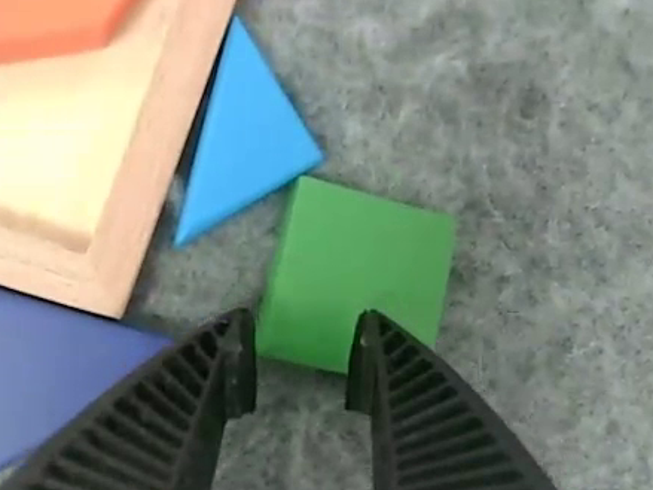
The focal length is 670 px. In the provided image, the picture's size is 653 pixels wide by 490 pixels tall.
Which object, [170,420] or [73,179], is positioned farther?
[73,179]

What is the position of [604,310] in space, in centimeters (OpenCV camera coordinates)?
(6.3, 1.5, 16.0)

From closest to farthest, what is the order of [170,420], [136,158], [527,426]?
1. [170,420]
2. [136,158]
3. [527,426]

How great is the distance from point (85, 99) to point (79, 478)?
7.5 centimetres

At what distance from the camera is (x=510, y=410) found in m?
0.151

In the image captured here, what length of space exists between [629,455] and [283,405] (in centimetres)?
8.2

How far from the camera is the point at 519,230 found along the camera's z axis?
0.510 ft

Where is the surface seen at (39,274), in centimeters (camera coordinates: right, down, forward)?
(-5.2, 0.5, 12.0)

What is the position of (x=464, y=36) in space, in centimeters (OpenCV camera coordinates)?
(3.1, -4.8, 15.5)

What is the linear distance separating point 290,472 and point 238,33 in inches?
3.47

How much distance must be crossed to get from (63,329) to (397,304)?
0.064 metres

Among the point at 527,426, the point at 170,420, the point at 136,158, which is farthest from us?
the point at 527,426

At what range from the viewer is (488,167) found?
0.154m

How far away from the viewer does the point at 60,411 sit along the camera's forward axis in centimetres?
11.9

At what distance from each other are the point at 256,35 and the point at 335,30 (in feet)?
0.058

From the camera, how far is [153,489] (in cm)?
8.7

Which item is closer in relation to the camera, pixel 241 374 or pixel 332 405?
pixel 241 374

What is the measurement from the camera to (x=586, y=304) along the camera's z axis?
159mm

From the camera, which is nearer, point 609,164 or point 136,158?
point 136,158

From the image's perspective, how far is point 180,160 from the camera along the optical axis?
13.2cm

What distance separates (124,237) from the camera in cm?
12.4

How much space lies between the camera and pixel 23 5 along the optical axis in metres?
0.122
